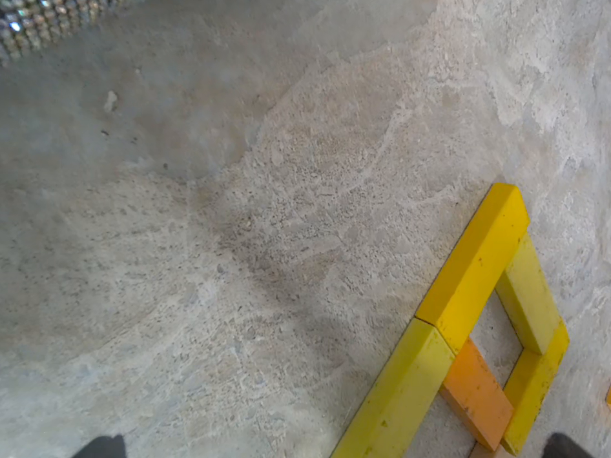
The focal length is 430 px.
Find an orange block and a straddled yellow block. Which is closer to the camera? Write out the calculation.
Orange block: pixel (471, 389), depth: about 23.5 cm
Straddled yellow block: pixel (454, 301), depth: about 21.3 cm
Compare the depths: 21.3 < 23.5
Closer: straddled yellow block
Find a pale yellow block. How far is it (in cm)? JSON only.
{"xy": [523, 288], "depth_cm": 25.7}
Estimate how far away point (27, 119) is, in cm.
10.8
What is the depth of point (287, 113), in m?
0.155
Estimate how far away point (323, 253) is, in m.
0.174
